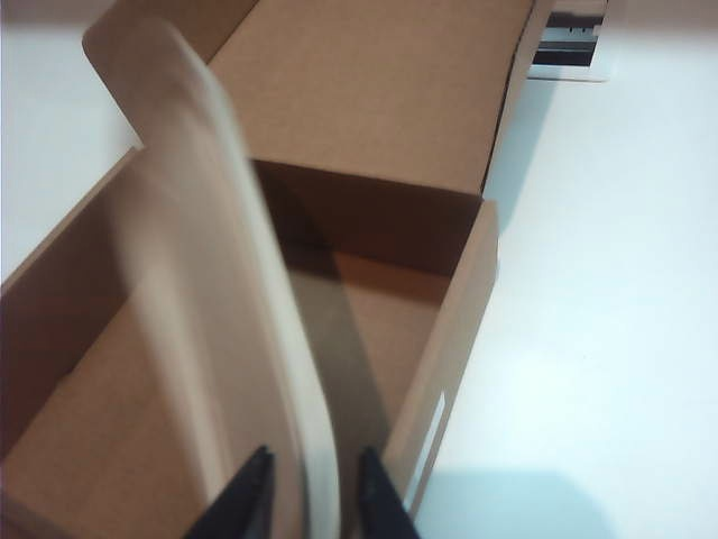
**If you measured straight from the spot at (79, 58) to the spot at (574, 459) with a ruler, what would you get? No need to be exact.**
roughly 57 cm

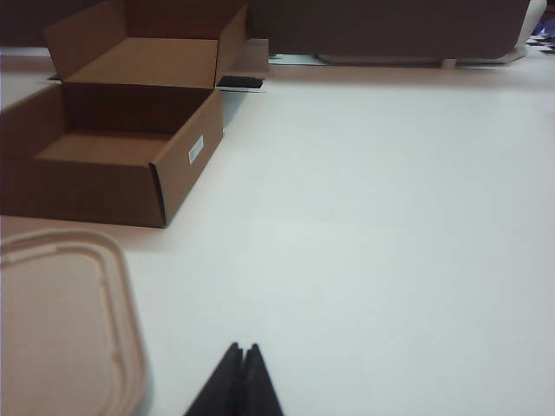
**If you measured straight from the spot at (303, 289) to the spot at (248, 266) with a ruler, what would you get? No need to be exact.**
roughly 5 cm

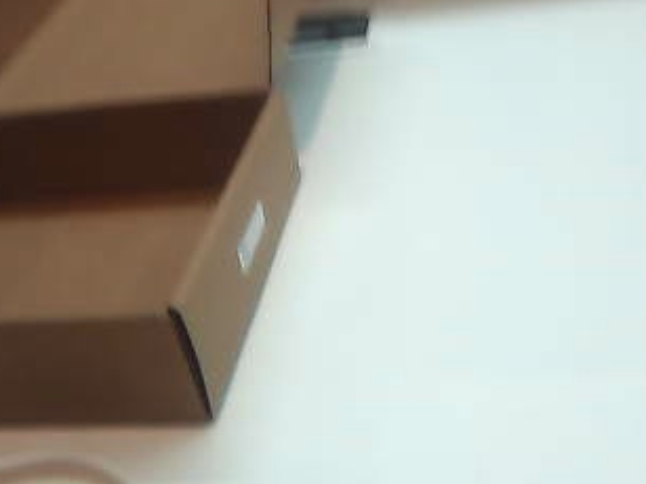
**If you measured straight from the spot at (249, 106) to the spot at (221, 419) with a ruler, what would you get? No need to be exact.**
roughly 18 cm

